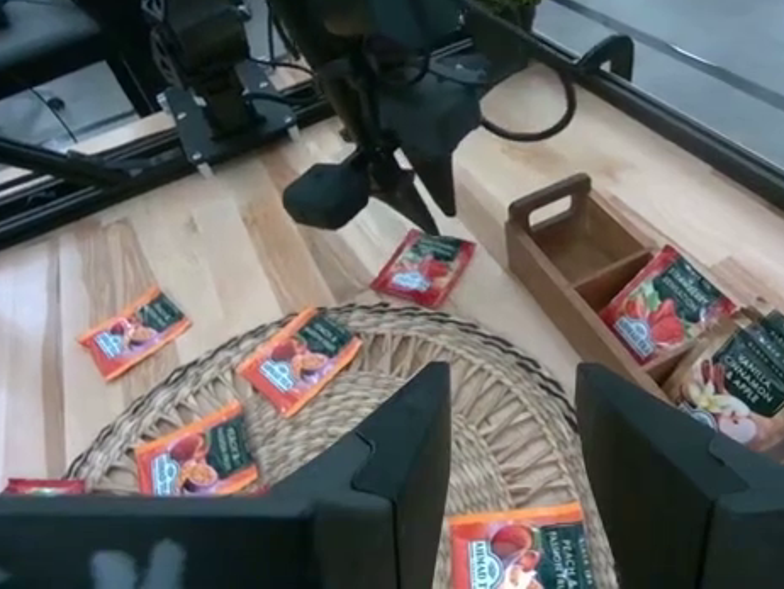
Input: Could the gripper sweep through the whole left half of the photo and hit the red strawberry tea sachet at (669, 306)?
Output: No
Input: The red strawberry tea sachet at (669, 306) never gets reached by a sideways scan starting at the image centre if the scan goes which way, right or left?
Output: Left
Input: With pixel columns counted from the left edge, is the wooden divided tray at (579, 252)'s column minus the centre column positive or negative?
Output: Positive
